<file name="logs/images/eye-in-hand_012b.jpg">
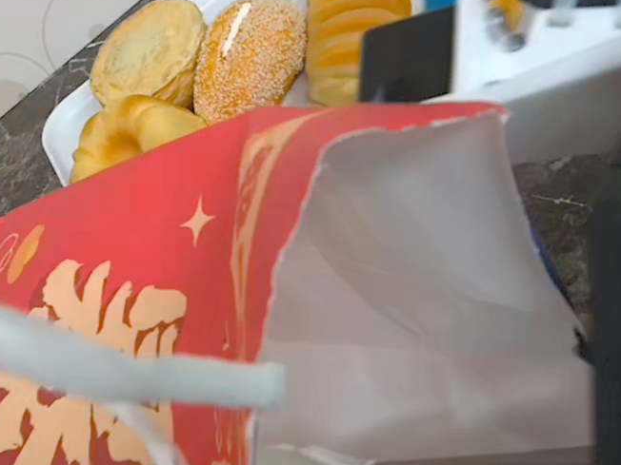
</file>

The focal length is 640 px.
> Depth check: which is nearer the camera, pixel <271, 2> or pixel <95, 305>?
pixel <95, 305>
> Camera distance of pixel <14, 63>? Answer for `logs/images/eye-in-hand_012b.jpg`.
0.559 m
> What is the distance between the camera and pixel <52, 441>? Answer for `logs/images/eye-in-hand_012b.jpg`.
0.132 m
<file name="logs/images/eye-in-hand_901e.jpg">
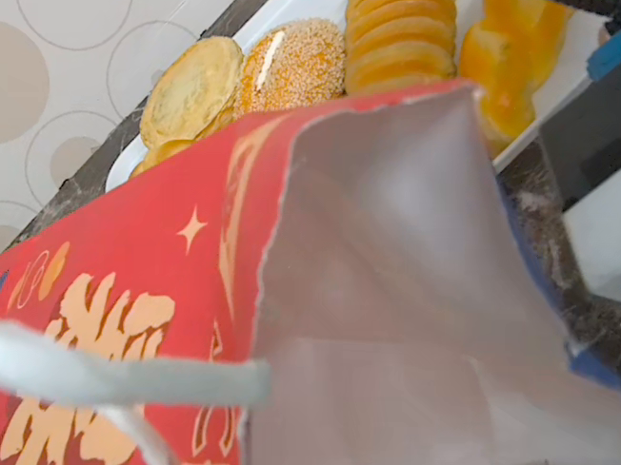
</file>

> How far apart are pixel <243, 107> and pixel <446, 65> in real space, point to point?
0.118 m
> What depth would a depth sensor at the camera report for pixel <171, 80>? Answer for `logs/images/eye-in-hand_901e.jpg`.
0.444 m
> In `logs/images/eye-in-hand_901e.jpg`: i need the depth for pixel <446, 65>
0.357 m
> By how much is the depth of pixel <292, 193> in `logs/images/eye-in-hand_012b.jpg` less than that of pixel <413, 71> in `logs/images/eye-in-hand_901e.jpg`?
0.247 m
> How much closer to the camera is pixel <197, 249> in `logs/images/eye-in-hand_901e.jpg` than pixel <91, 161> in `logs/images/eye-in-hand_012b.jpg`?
0.252 m
